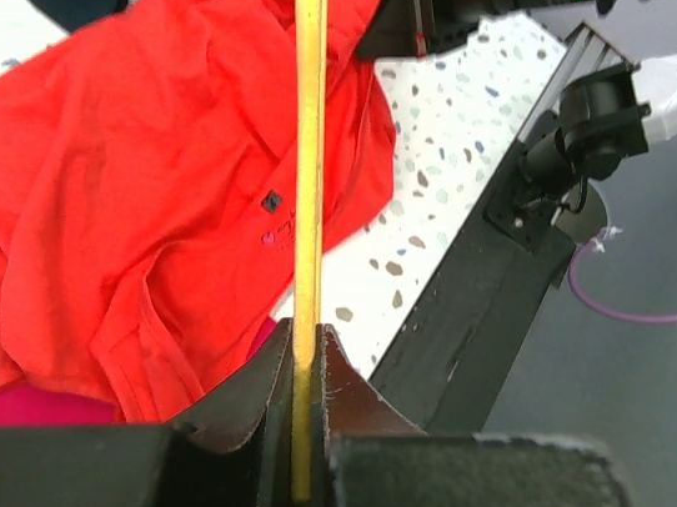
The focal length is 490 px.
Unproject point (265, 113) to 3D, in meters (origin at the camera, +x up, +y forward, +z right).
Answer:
(0.133, 0.458, -0.069)

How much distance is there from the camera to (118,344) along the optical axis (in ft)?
1.114

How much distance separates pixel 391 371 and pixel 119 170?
287 mm

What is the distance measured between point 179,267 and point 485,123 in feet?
1.307

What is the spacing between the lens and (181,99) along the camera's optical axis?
0.423 metres

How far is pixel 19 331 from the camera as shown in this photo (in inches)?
12.38

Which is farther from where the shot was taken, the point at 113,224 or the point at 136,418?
the point at 113,224

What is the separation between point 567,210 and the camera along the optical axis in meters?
0.564

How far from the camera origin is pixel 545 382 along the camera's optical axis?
0.482m

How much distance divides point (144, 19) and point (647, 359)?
2.000 ft

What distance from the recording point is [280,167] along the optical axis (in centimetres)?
44.6

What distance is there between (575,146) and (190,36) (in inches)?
14.79

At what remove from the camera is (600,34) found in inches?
28.12

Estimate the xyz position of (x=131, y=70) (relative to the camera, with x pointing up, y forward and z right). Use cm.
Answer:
(15.6, 40.8, -17.6)

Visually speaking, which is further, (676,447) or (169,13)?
(676,447)

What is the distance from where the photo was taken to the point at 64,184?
346mm

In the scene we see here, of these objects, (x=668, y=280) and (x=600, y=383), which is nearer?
(x=600, y=383)

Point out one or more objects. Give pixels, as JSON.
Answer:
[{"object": "hanger", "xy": [307, 130]}]
